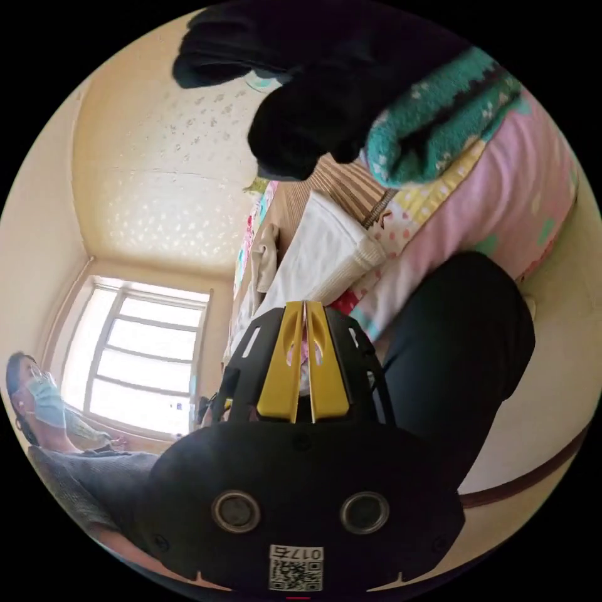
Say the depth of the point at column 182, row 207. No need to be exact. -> Looks like 1.62 m.
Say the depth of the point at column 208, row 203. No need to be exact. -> Looks like 1.67 m.
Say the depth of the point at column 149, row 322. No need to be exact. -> Looks like 2.01 m.
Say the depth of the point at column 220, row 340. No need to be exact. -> Looks like 2.20 m.
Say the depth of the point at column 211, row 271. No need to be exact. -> Looks like 2.57 m.
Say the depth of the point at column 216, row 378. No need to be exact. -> Looks like 1.93 m.
